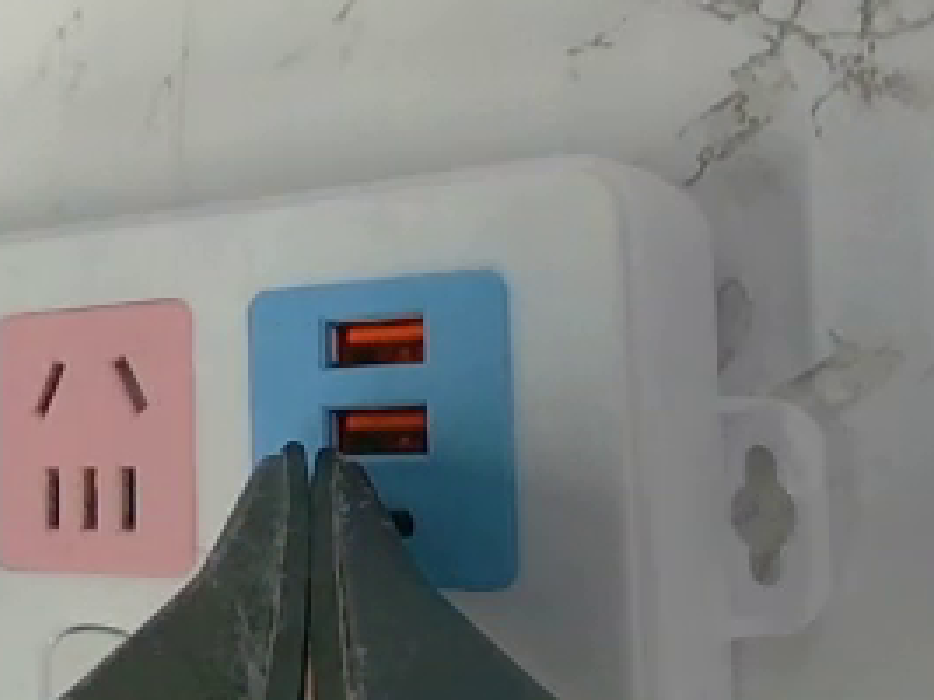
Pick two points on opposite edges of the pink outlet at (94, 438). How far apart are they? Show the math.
Real size ≈ 3.3 cm
Opposite edges: (94, 309), (94, 572)
Size in pixels = 572 - 309 = 263 px
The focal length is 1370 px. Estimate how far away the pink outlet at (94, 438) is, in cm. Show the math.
Depth = focal length × real size / size in pixels = 1370 × 3.3 / 263 = 17.2 cm
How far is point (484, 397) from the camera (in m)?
0.145
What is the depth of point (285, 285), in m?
0.158
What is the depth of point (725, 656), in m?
0.154
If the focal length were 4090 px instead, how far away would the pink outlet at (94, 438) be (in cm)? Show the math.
Depth = focal length × real size / size in pixels = 4090 × 3.3 / 263 = 51.3 cm
